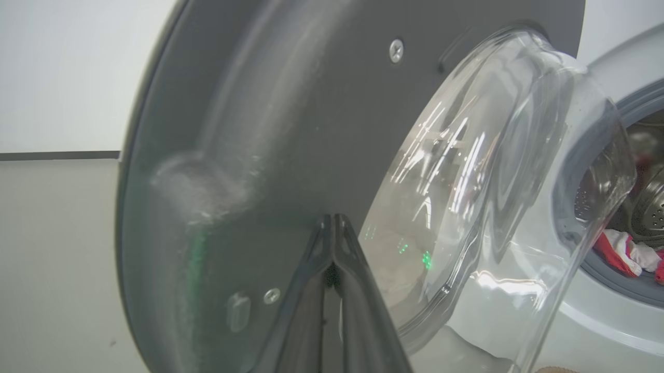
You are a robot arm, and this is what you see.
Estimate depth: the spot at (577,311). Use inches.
15.9 inches
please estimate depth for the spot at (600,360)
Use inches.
15.2 inches
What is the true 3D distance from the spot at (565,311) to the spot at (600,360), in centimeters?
9.2 centimeters
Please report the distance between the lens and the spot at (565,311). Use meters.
0.415 meters
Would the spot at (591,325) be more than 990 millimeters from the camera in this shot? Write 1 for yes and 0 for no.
0
